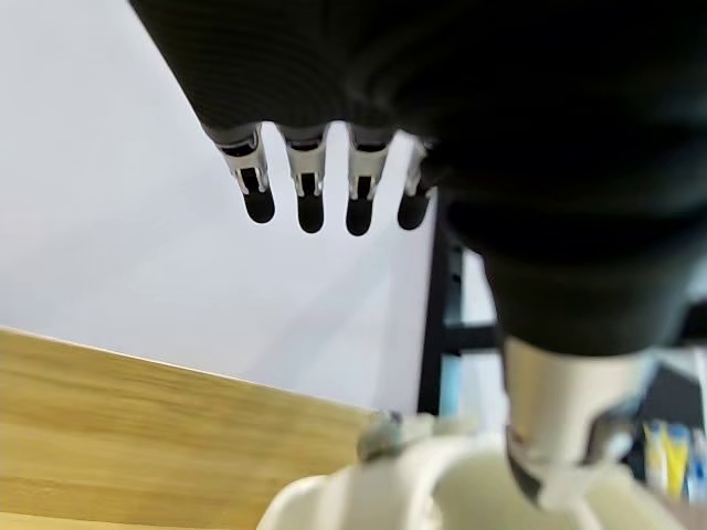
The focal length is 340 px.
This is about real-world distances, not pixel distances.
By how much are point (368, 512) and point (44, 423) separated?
14.7 centimetres

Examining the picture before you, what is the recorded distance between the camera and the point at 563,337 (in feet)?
0.22

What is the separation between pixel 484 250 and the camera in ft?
0.21

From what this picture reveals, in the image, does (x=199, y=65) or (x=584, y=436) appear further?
(x=584, y=436)

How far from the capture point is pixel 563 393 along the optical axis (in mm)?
79

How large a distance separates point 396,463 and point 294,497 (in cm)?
6.0

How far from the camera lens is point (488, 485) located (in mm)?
160

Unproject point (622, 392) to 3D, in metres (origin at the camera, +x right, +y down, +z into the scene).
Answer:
(0.058, 0.023, 0.075)

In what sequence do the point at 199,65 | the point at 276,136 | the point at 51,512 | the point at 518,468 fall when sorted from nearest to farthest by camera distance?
the point at 199,65 < the point at 518,468 < the point at 51,512 < the point at 276,136

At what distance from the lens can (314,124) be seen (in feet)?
0.26

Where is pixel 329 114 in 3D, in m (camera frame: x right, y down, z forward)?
(-0.007, -0.038, 0.075)

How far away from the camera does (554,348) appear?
7.0 centimetres

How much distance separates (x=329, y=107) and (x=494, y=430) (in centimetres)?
36.7

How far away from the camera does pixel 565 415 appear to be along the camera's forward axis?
0.274ft

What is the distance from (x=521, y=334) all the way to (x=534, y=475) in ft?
0.20

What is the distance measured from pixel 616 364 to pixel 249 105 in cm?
9.3

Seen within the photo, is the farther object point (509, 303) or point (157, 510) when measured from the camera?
point (157, 510)

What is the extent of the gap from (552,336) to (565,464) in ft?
0.17

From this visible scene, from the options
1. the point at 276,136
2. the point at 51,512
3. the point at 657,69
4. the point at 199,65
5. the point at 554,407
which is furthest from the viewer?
the point at 276,136

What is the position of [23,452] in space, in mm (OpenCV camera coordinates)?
(-139, 69, 139)

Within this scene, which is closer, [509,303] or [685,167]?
[685,167]

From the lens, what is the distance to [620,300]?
5.7cm

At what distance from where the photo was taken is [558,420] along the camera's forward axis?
0.09 m
